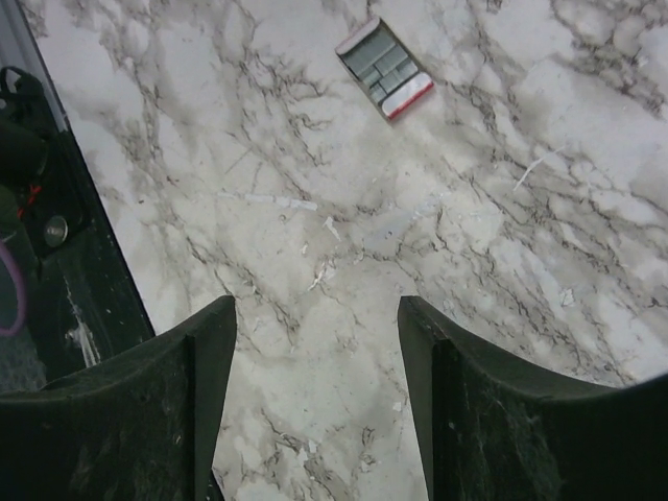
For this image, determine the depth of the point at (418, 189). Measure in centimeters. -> About 27.8 centimeters.
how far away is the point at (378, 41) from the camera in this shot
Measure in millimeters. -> It's 297 millimeters away.
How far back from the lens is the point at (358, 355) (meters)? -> I'd say 0.278 meters.
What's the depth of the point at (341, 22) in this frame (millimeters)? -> The depth is 315 millimeters.
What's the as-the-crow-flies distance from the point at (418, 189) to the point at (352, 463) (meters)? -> It comes to 0.188 meters.
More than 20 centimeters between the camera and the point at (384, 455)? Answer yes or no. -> Yes.
